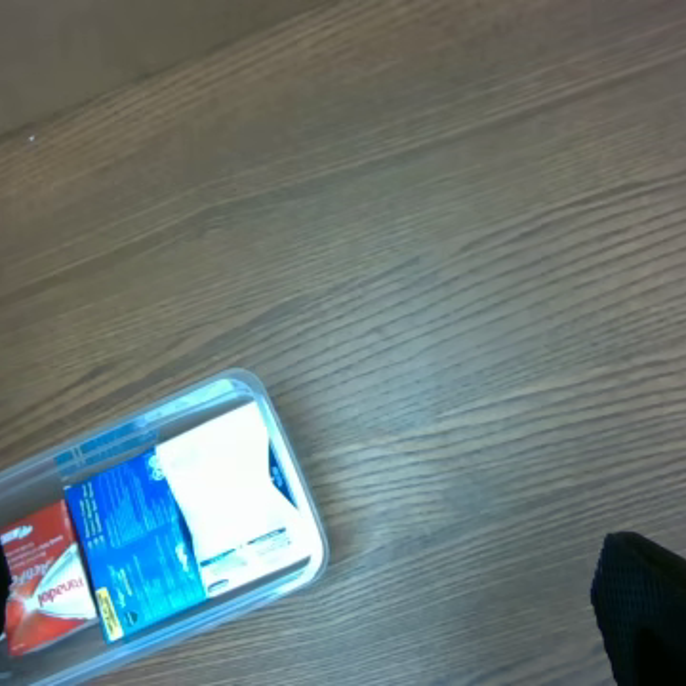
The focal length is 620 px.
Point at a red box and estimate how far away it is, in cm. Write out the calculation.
Location: (50, 610)
Endpoints: (20, 520), (55, 641)
Apparent size = √((55 − 20)² + (641 − 520)²) = 126 px
True size ≈ 8.9 cm
Depth = focal length × true size / apparent size = 620 × 8.9 / 126 = 43.8 cm
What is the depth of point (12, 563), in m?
0.449
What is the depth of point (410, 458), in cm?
43.9
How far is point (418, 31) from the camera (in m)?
0.518
